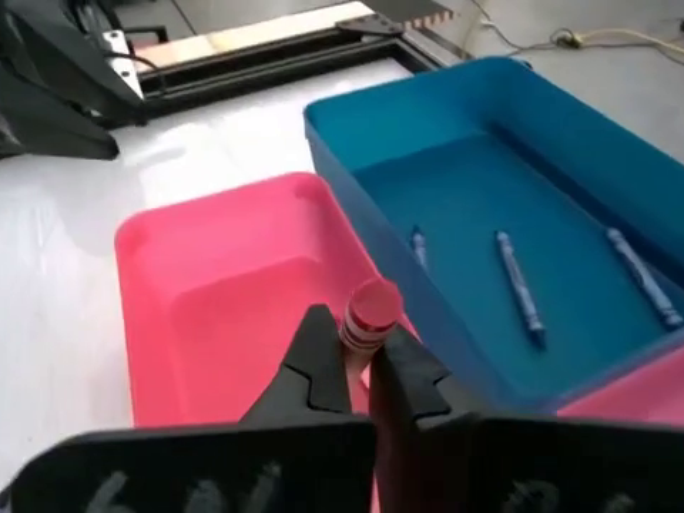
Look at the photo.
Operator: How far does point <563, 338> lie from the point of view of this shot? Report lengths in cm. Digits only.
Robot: 28.6
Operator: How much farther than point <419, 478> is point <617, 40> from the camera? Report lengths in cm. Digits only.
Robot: 244.8
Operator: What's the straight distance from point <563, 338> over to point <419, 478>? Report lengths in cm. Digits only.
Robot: 25.4
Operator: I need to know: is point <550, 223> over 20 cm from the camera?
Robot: Yes
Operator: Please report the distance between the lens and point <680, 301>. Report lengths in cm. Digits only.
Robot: 30.2
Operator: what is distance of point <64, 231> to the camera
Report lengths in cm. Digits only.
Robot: 35.7
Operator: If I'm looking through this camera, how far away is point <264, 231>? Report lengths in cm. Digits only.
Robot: 30.3
